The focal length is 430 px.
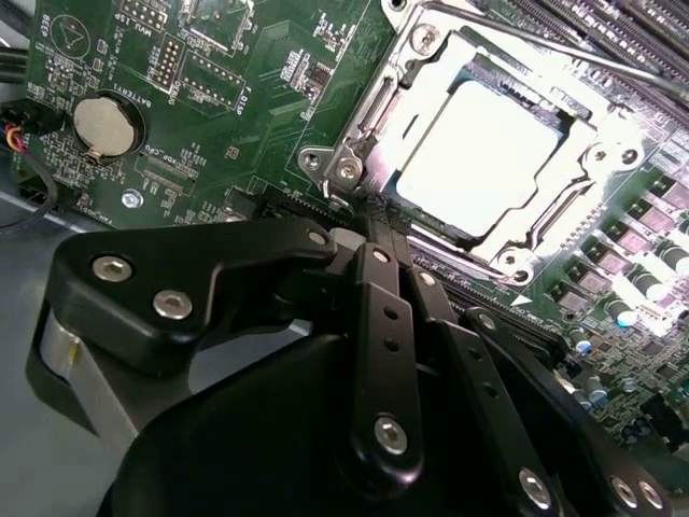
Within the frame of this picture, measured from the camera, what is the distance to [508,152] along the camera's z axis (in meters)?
0.139

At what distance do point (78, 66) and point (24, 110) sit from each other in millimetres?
22

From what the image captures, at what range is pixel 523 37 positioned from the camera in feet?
0.415

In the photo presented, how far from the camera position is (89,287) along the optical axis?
0.068 meters

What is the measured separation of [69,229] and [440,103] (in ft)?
0.459

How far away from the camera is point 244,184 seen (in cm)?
15.5

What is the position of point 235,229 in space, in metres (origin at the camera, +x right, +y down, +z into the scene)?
(-0.025, -0.006, 0.099)

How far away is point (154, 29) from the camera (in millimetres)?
131

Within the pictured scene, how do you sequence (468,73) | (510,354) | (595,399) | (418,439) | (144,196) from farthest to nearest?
(595,399), (144,196), (468,73), (510,354), (418,439)

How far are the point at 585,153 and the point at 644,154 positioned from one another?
0.077 feet

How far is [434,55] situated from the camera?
0.127 metres

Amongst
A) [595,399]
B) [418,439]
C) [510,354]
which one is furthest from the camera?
[595,399]

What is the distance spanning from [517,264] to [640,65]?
2.89 inches

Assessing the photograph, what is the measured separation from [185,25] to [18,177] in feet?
0.284

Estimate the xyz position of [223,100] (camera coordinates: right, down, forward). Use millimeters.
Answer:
(-40, -52, 141)

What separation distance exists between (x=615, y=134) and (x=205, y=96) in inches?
5.35

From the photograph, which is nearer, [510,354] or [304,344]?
[304,344]

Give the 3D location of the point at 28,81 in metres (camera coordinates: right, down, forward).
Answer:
(-0.105, -0.058, 0.141)

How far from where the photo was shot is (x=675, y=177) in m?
0.147

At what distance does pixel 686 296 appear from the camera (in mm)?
172

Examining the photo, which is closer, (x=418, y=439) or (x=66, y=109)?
(x=418, y=439)

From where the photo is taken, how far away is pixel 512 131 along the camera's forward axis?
13.5 centimetres
